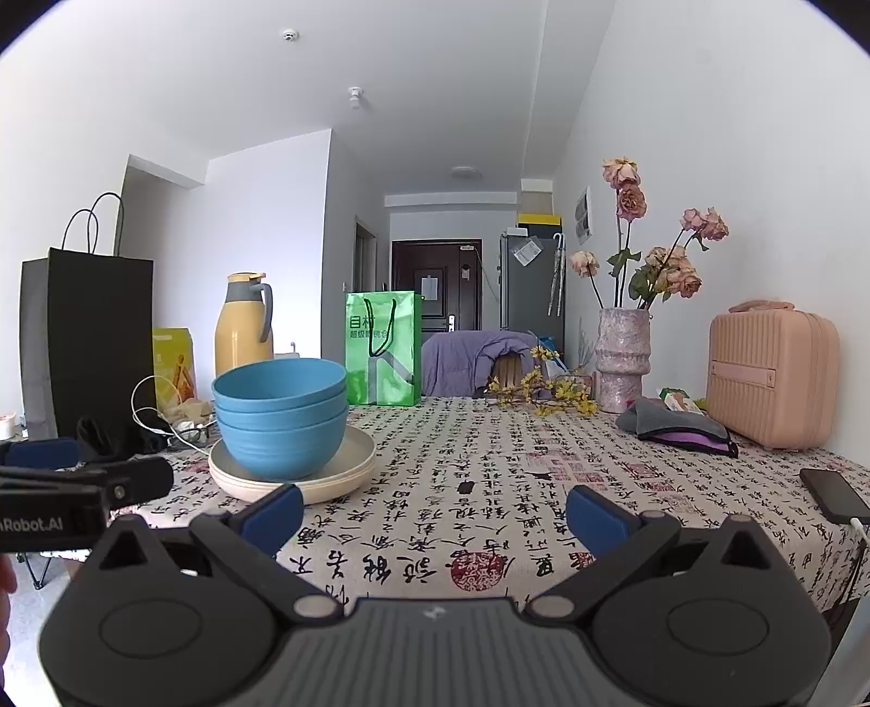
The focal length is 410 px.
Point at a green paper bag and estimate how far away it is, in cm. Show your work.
Position in the image: (381, 322)
Edge pixels: (346, 348), (420, 348)
Span in the image = 420 - 346 = 74 px
Actual span ~ 17.7 cm
Distance = focal length * actual span / span in the image = 410 * 17.7 / 74 = 98.1 cm
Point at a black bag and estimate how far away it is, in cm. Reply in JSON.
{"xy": [107, 337], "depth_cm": 48.5}
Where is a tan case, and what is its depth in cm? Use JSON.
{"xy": [775, 357], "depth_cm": 46.6}
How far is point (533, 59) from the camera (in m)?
1.796
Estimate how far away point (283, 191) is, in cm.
293.9
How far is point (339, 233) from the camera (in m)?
3.300
